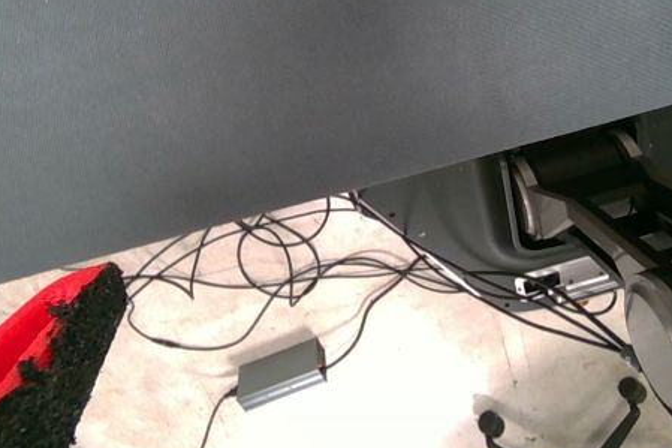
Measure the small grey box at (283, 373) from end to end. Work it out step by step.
Real size ~ 20.9 cm
Opposite edges: (235, 392), (324, 357)
Apparent size = sqrt((324 - 235)**2 + (392 - 357)**2) = 96 px
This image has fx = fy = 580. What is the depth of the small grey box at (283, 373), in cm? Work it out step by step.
Distance from the camera = focal length * real size / apparent size = 580 * 20.9 / 96 = 126.3 cm
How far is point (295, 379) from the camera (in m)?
1.243
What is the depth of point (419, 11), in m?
0.146
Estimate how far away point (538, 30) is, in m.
0.152
